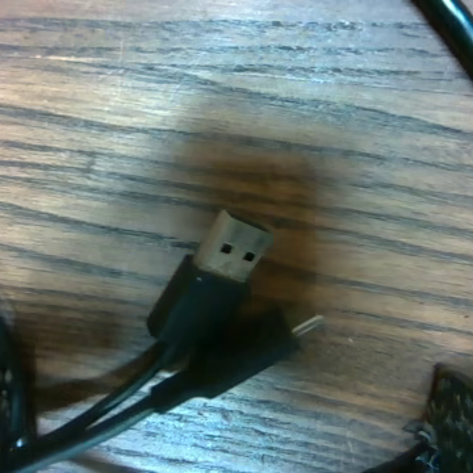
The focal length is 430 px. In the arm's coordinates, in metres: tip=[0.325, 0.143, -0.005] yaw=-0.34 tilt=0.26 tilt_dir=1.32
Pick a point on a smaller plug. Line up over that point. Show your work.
Smaller plug: at (300, 327)
Spot straight below the gripper: (226, 390)
Gap right in the picture ≈ 0.017 m
Gap up in the picture ≈ 0.013 m
Picture right, in the arm's axes = (cos(yaw), sin(yaw)) = (cos(-0.34), sin(-0.34)) = (0.943, -0.333)
Picture up, in the arm's axes = (-sin(yaw), cos(yaw)) = (0.333, 0.943)
Move = gap right × picture right + gap up × picture up = 0.017 × (0.943, -0.333) + 0.013 × (0.333, 0.943) = (0.020, 0.007) m
Target = tip + move = (0.325, 0.143) + (0.020, 0.007) = (0.345, 0.150) m
Distance to move = √(0.020² + 0.007²) = 0.021 m
Lined up before moving (within 0.02 m)? 0.021 ≥ 0.02, so no
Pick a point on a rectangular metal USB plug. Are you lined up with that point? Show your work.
Rectangular metal USB plug: at (230, 250)
Spot straight below the gripper: (226, 390)
Gap right in the picture ≈ 0.001 m
Gap up in the picture ≈ 0.032 m
Picture right, in the arm's axes = (cos(yaw), sin(yaw)) = (cos(-0.34), sin(-0.34)) = (0.943, -0.333)
Picture up, in the arm's axes = (-sin(yaw), cos(yaw)) = (0.333, 0.943)
Move = gap right × picture right + gap up × picture up = 0.001 × (0.943, -0.333) + 0.032 × (0.333, 0.943) = (0.012, 0.030) m
Target = tip + move = (0.325, 0.143) + (0.012, 0.030) = (0.337, 0.173) m
Distance to move = √(0.012² + 0.030²) = 0.032 m
Lined up (within 0.02 m)? 0.032 ≥ 0.02, so no
